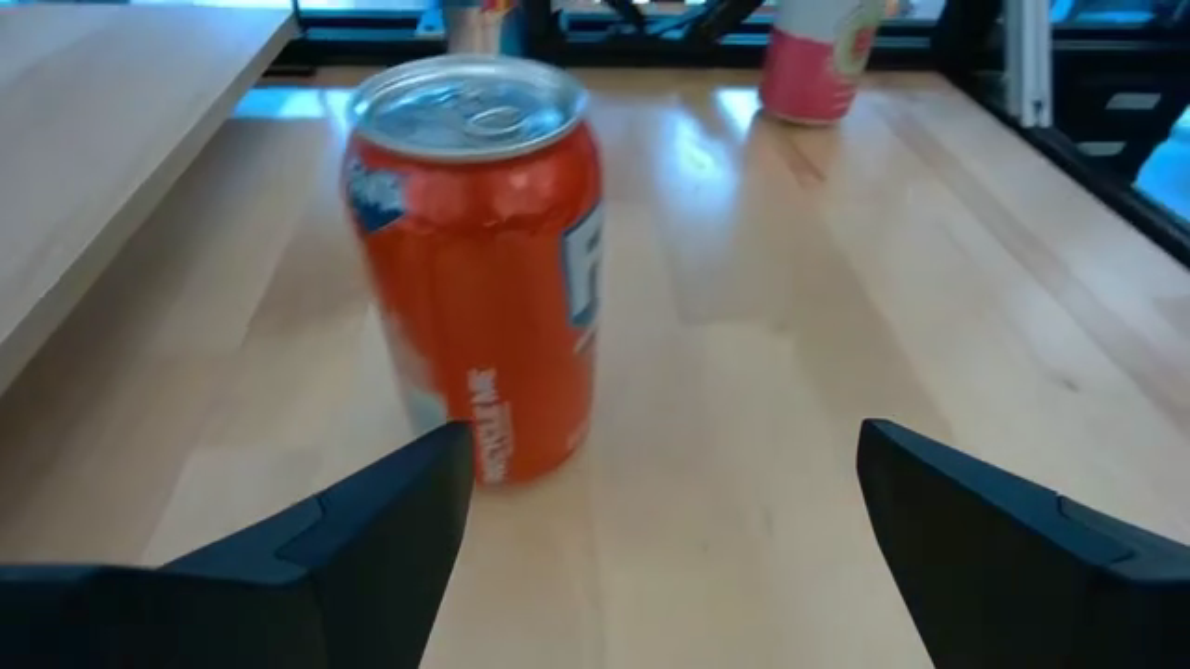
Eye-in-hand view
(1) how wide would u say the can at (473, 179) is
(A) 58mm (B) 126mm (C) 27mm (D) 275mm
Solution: A
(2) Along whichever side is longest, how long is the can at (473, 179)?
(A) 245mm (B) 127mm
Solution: B
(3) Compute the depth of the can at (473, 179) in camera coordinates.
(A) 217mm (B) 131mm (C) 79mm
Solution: B
